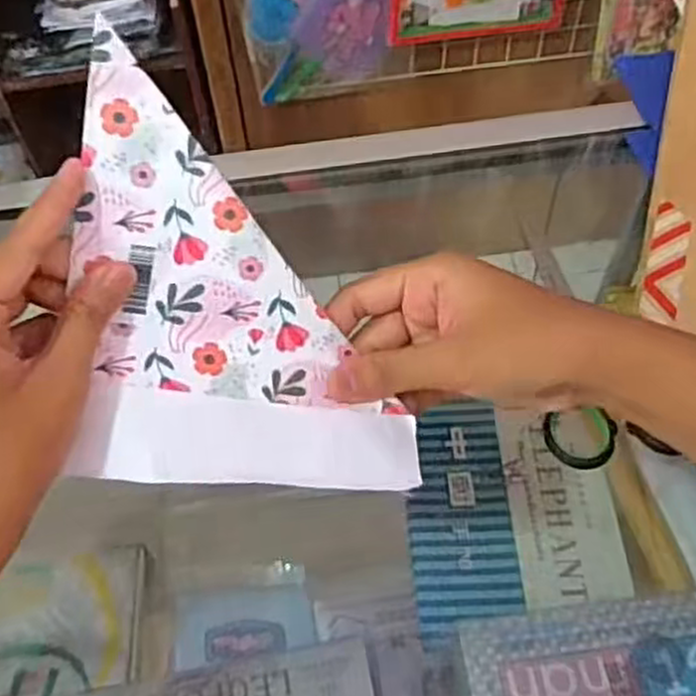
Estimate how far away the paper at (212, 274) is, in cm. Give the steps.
Endpoints: (108, 20), (108, 481)
Actual span ~ 18.1 cm
Span in the image = 481 - 20 = 461 px
Focal length ~ 780 px
Depth = focal length * actual span / span in the image = 780 * 18.1 / 461 = 30.6 cm
